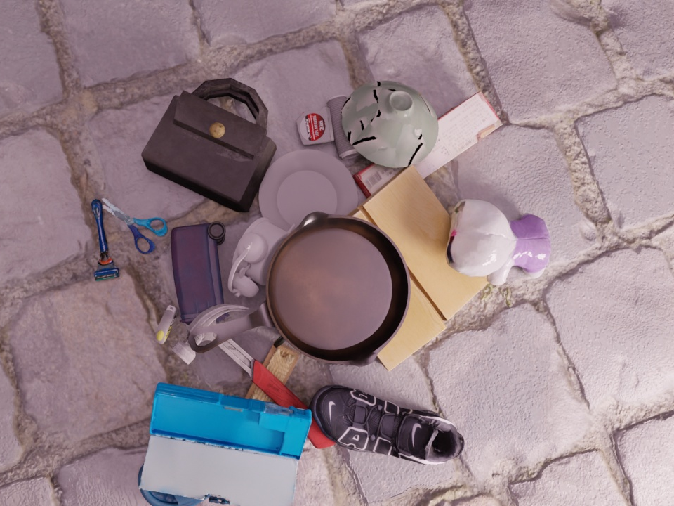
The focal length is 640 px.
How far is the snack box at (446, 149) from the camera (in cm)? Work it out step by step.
Edges: (363, 194), (493, 107)
Physical span across the view ≈ 27.5 cm
Span in pixels = √((493 - 363)² + (194 - 107)²) = 156 px
Depth = focal length · physical span / span in pixels = 640 · 27.5 / 156 = 112.8 cm
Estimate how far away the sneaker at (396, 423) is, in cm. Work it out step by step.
Edges: (309, 404), (462, 450)
Physical span across the view ≈ 25.0 cm
Span in pixels = √((462 - 309)² + (450 - 404)²) = 160 px
Depth = focal length · physical span / span in pixels = 640 · 25.0 / 160 = 100.0 cm
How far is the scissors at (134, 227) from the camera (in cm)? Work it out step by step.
Edges: (102, 207), (167, 230)
Physical span across the view ≈ 11.9 cm
Span in pixels = √((167 - 102)² + (230 - 207)²) = 69 px
Depth = focal length · physical span / span in pixels = 640 · 11.9 / 69 = 110.4 cm
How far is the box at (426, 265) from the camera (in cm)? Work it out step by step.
Edges: (357, 209), (444, 329)
Physical span across the view ≈ 25.0 cm
Span in pixels = √((444 - 357)² + (329 - 209)²) = 148 px
Depth = focal length · physical span / span in pixels = 640 · 25.0 / 148 = 108.1 cm
